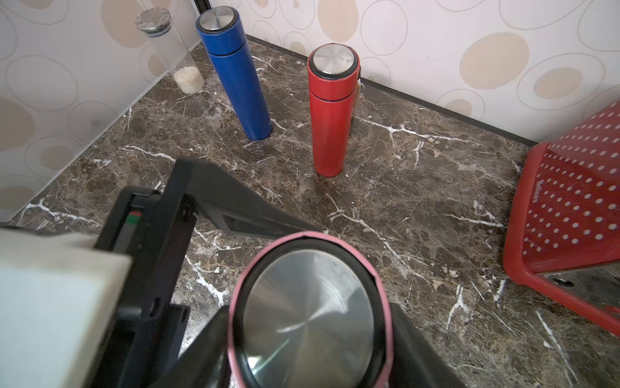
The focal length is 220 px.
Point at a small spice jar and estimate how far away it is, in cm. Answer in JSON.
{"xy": [153, 22], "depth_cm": 42.8}
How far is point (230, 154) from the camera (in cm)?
48.5
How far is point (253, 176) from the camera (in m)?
0.46
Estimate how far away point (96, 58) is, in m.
0.51
